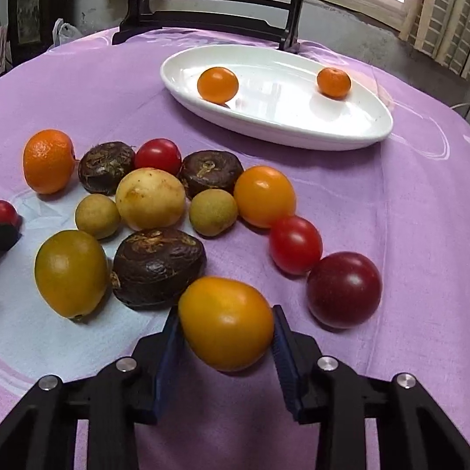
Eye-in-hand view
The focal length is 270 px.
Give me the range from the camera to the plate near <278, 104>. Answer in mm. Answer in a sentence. The camera is separated from the plate near <278, 104> by 254 millimetres.
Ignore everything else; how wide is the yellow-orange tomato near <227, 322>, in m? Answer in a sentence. The yellow-orange tomato near <227, 322> is roughly 0.041 metres across.
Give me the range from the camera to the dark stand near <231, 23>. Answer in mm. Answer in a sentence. Looking through the camera, the dark stand near <231, 23> is about 379 millimetres away.
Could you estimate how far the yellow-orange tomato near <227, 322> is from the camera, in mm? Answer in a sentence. The z-distance from the camera to the yellow-orange tomato near <227, 322> is 97 millimetres.
